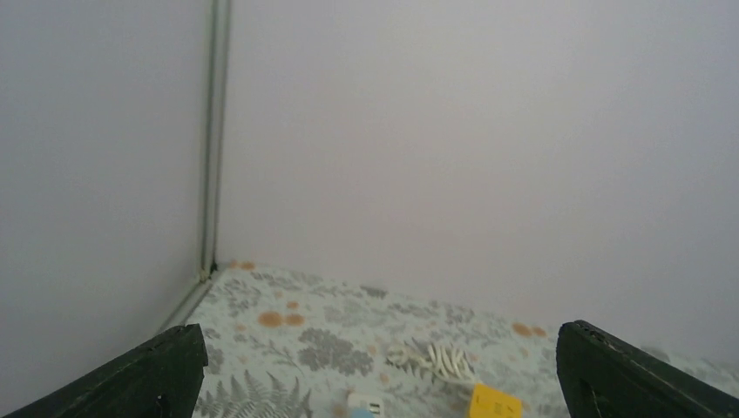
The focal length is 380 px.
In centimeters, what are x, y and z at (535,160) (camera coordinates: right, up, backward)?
(28.7, 8.2, -65.5)

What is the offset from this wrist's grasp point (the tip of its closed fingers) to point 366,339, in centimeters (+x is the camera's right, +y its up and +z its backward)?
(-1.0, -19.0, -54.8)

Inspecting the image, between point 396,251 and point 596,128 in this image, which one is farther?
point 396,251

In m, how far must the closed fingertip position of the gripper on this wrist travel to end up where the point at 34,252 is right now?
0.40

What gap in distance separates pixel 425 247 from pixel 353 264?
5.88 inches

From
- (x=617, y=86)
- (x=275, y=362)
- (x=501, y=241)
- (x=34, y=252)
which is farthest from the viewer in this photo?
(x=501, y=241)

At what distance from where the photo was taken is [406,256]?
0.75m

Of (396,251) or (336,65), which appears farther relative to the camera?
(396,251)

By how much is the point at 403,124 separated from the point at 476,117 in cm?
12.3

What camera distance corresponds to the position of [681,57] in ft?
1.90

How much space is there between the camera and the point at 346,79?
0.62m

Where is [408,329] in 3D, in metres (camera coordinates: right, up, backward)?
(0.068, -0.222, -0.688)

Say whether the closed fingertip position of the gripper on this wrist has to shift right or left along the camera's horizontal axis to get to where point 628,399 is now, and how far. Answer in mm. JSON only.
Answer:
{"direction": "right", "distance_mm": 45}

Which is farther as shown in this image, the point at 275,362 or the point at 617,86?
the point at 617,86

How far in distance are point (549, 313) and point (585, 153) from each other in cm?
34.4

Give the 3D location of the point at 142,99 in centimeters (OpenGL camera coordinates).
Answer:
(-27.6, 13.0, -45.1)

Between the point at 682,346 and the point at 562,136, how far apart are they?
0.56 metres

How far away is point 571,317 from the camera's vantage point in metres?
0.78

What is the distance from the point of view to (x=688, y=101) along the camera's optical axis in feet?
1.97

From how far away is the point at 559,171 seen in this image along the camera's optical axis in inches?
26.03

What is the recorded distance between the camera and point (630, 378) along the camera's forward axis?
0.218 ft

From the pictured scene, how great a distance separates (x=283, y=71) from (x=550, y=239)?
1.870 ft

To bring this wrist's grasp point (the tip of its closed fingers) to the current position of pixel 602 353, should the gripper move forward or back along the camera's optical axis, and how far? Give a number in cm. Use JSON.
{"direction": "back", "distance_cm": 2.1}

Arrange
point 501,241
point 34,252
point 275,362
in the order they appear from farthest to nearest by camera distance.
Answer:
point 501,241 > point 275,362 > point 34,252

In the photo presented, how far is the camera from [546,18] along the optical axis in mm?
570

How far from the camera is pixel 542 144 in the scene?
25.34 inches

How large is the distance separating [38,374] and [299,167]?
44.3cm
